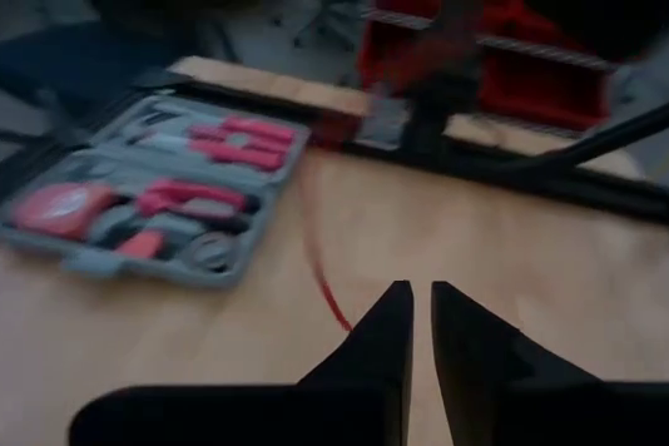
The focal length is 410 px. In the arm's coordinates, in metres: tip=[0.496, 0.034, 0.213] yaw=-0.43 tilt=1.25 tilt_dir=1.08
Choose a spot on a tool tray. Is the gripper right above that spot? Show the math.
Tool tray: pixel (152, 206)
Spot straight below the gripper: below the picture
Offset right in the picture ≈ -0.199 m
Offset up in the picture ≈ 0.227 m
Picture right, in the arm's axes = (cos(yaw), sin(yaw)) = (cos(-0.43), sin(-0.43)) = (0.909, -0.417)
Picture up, in the arm's axes = (-sin(yaw), cos(yaw)) = (0.417, 0.909)
Move = offset right × picture right + offset up × picture up = -0.199 × (0.909, -0.417) + 0.227 × (0.417, 0.909) = (-0.086, 0.289) m
Target = tip + move = (0.496, 0.034) + (-0.086, 0.289) = (0.410, 0.323) m
Length of the move = √((-0.086)² + 0.289²) = 0.302 m
Lined up (within 0.02 m)? 0.302 ≥ 0.02, so no
